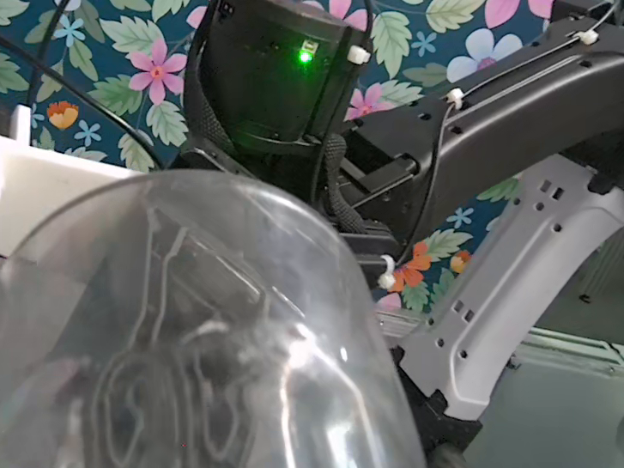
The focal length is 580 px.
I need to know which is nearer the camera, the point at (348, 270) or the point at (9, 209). point at (348, 270)
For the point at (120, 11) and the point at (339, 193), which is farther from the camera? point at (120, 11)
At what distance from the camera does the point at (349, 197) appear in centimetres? 29.9
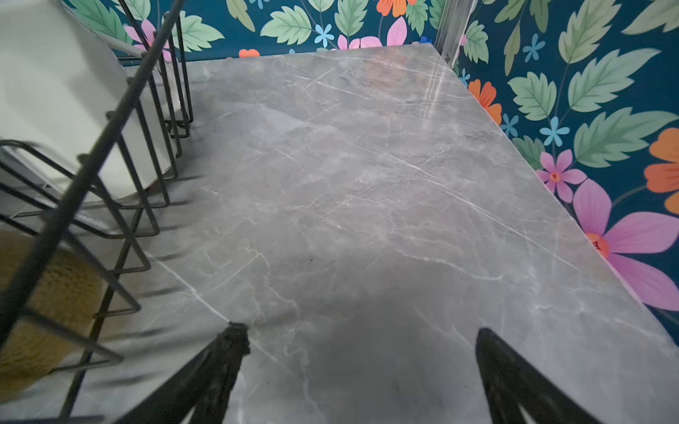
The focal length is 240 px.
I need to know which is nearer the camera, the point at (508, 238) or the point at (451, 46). point at (508, 238)
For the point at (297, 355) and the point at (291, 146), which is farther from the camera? point at (291, 146)
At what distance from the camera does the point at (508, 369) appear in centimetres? 7.9
